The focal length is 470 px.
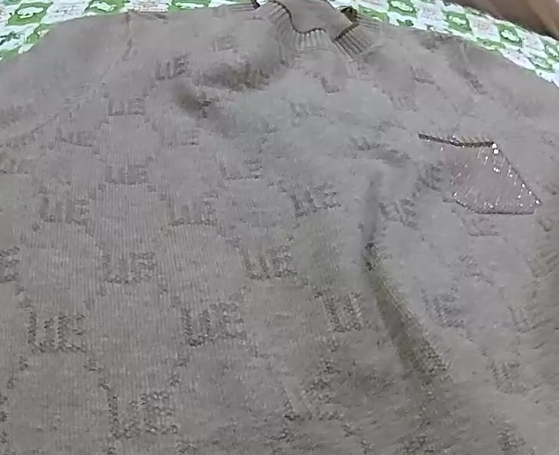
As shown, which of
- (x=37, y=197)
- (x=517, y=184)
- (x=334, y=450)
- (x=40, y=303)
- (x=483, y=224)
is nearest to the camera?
(x=334, y=450)

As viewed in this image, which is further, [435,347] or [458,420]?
[435,347]

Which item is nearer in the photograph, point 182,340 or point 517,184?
point 182,340

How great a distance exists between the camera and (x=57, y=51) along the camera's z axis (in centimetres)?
35.2

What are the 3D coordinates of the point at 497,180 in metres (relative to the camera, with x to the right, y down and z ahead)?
(0.160, -0.042, 0.324)

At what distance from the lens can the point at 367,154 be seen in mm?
304

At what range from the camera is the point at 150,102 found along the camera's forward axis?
12.20 inches

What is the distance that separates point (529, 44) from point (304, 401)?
634 mm

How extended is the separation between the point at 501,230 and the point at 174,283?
0.673 ft

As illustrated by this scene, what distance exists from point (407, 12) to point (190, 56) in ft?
1.08

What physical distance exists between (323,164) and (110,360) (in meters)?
0.17

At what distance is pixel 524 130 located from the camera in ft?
1.34

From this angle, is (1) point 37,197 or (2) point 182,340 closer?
(2) point 182,340

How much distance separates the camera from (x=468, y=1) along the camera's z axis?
0.60 m

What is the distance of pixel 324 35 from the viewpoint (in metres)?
0.41

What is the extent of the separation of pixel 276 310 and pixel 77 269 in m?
0.09

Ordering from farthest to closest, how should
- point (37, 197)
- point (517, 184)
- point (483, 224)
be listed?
point (517, 184) → point (483, 224) → point (37, 197)

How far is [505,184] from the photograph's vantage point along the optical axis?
0.32m

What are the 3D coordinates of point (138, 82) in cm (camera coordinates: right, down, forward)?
(-9.8, -10.9, 32.5)

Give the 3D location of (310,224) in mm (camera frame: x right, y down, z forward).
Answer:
(16, -2, 247)

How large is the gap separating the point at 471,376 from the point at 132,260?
164mm

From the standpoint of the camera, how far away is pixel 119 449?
0.15 m

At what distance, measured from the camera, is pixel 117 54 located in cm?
35.0
